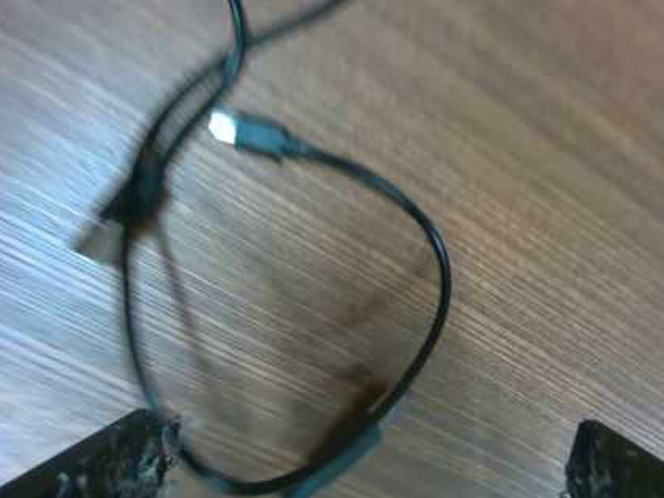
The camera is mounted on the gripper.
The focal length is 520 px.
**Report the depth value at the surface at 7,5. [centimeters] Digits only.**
16

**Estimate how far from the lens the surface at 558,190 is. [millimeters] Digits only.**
201

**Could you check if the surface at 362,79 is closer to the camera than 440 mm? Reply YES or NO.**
YES

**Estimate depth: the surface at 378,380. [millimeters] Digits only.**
182

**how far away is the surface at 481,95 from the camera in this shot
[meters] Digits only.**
0.20

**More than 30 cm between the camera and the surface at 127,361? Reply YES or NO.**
NO

